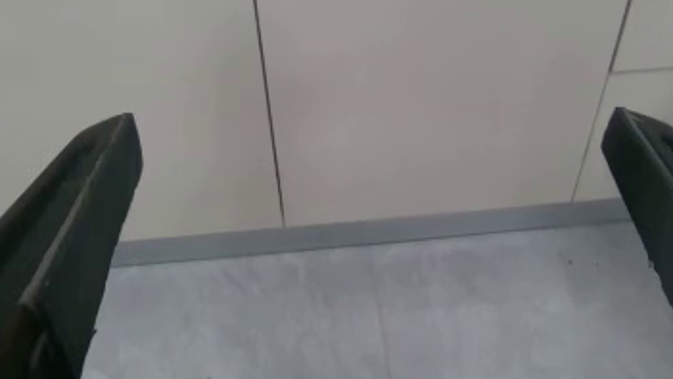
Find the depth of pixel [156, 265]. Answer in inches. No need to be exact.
About 38 inches
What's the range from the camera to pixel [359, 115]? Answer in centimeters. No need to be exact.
About 76 centimeters
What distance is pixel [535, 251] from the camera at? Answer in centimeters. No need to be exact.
About 97 centimeters
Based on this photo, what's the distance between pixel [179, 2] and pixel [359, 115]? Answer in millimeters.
About 250 millimeters
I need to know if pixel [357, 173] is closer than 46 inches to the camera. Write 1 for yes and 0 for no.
1
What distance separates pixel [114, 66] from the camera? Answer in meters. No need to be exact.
About 0.67 meters
